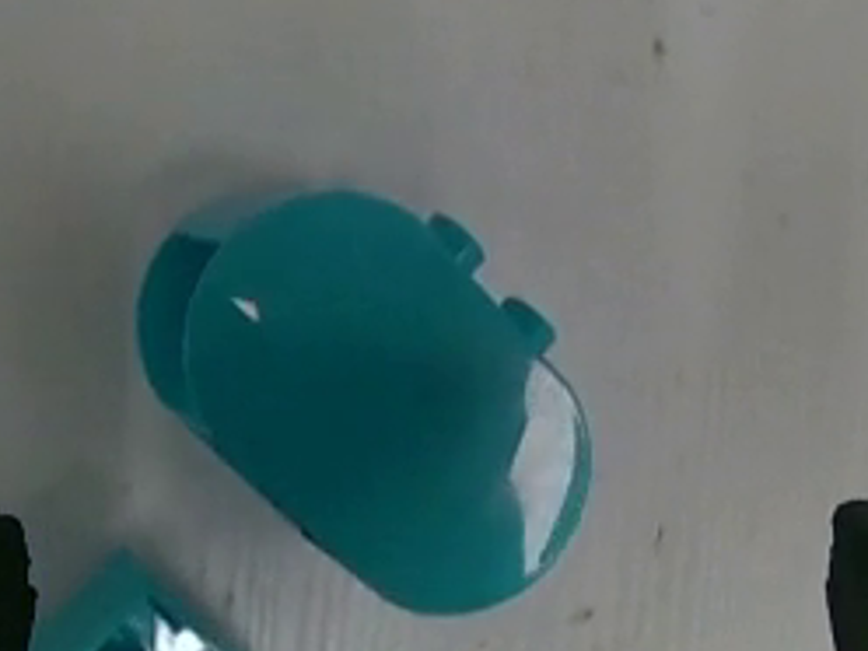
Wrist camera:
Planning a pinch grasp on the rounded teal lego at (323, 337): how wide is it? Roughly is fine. 4 cm
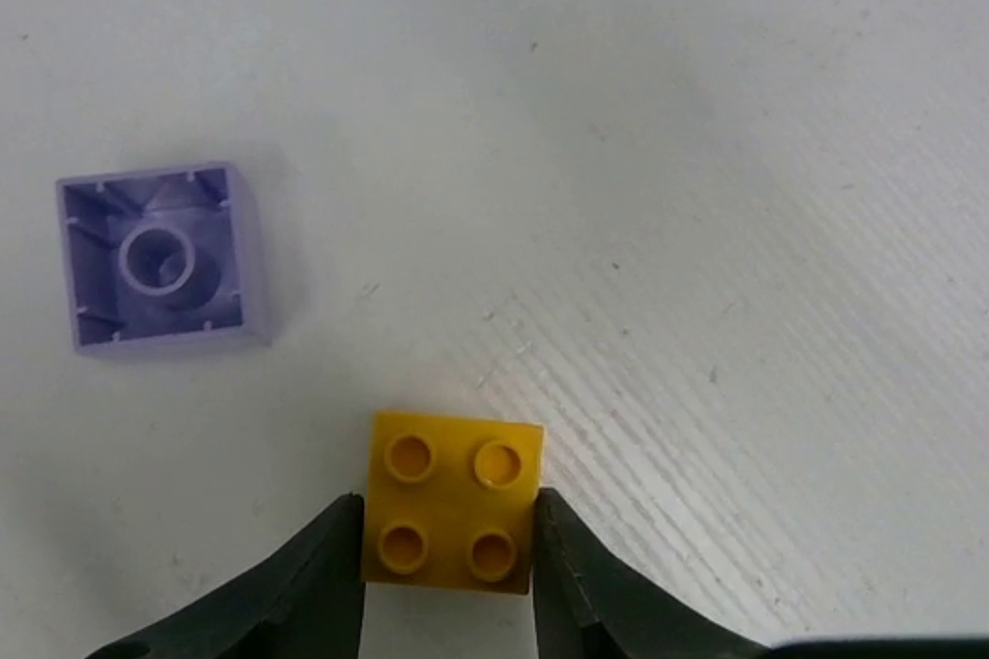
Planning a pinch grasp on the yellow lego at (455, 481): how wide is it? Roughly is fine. 3 cm
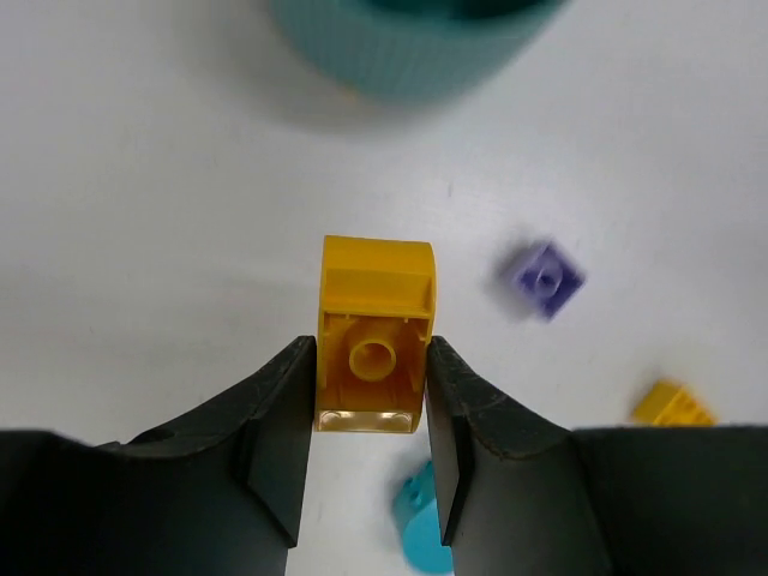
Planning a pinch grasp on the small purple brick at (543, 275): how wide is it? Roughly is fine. 4 cm
